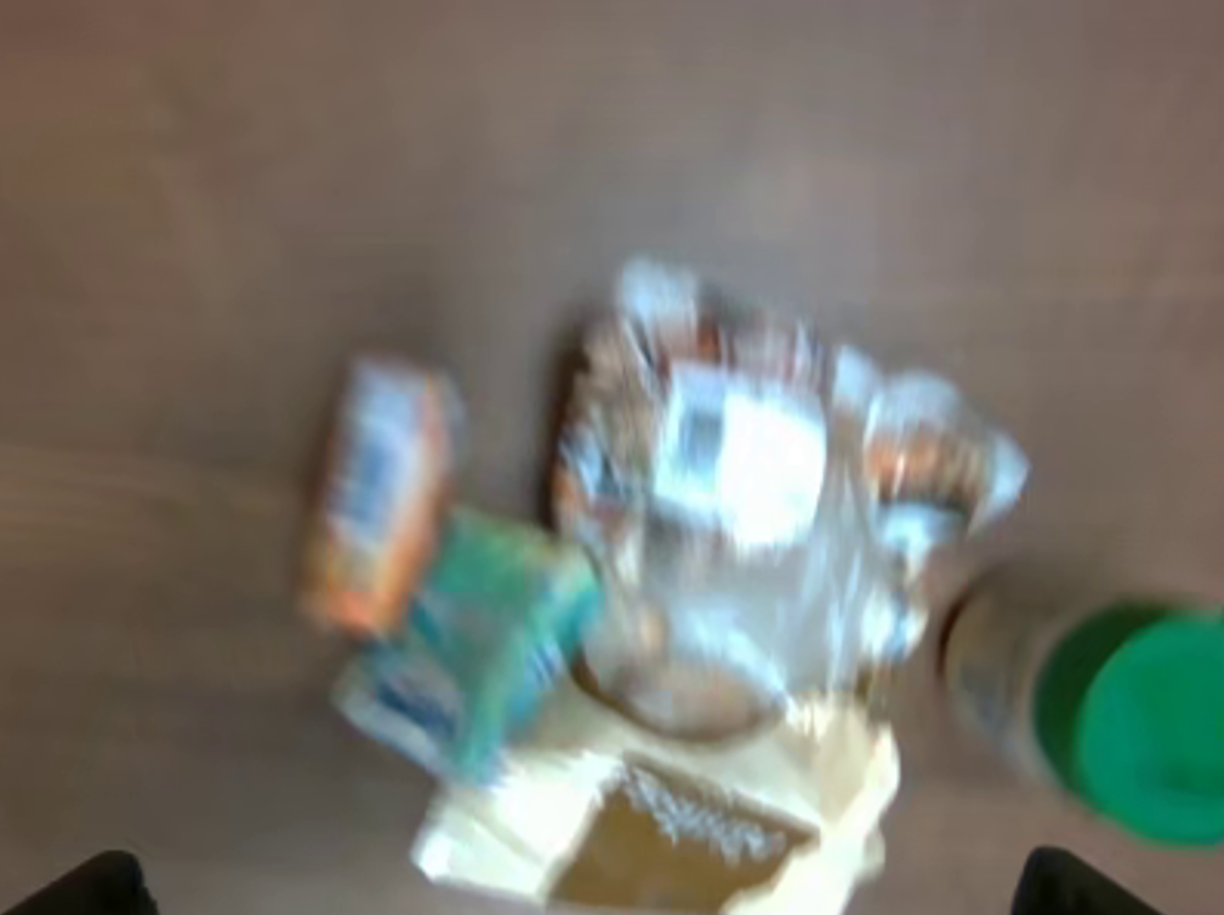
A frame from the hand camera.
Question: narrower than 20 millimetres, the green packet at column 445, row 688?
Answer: No.

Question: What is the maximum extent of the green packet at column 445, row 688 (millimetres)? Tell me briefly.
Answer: Approximately 76 millimetres.

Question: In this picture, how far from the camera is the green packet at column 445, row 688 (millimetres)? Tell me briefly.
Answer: The green packet at column 445, row 688 sits about 285 millimetres away.

